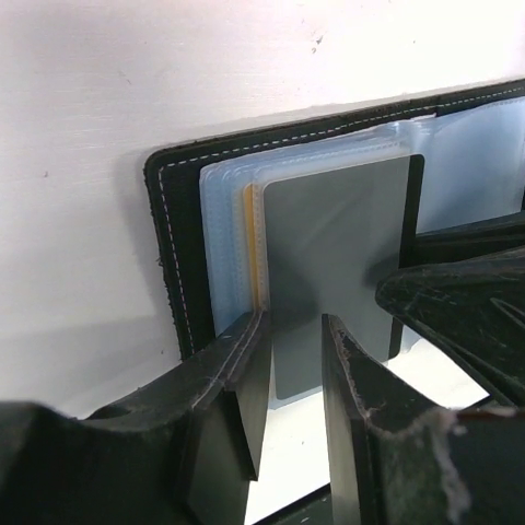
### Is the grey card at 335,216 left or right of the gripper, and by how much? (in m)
0.013 m to the right

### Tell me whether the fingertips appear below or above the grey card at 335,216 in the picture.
below

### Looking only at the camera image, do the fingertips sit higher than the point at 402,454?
yes

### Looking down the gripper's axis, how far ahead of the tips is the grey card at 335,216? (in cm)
~2.5 cm

